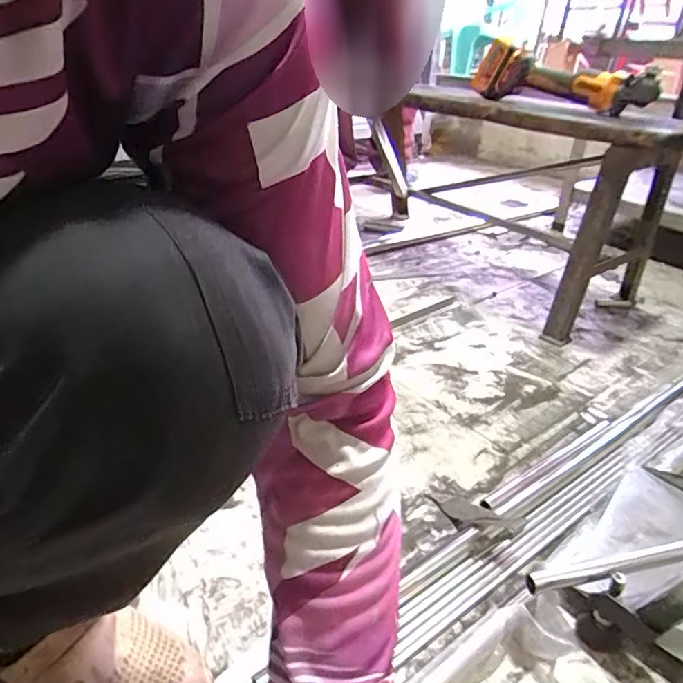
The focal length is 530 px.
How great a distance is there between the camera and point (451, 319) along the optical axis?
112.0cm

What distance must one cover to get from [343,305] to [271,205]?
0.064 metres

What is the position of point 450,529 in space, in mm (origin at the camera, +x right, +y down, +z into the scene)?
(129, 224, 624)

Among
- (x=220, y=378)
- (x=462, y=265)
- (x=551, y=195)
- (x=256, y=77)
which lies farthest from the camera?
(x=551, y=195)

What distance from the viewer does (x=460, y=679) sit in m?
0.467

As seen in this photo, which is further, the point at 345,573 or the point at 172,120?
the point at 345,573

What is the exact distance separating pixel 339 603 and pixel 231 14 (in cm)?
28.3

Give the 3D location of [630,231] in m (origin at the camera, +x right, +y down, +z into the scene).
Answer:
(0.710, -0.271, 1.293)

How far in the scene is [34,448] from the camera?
16.2 cm

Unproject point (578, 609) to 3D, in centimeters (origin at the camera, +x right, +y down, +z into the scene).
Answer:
(24.5, 27.7, 54.4)

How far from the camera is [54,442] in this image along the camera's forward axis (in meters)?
0.164

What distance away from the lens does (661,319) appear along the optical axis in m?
1.119

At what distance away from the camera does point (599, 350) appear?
101.2 cm

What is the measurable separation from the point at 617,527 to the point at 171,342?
615 millimetres

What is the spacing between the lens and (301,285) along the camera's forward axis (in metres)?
0.250

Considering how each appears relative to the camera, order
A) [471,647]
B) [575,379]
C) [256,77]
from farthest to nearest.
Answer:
[575,379], [471,647], [256,77]

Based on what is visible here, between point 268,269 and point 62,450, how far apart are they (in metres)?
0.101

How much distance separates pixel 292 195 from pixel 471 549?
0.488 m

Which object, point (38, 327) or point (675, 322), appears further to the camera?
point (675, 322)

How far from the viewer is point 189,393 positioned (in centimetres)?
17.9

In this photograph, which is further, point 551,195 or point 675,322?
point 551,195

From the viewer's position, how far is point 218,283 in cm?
18.8
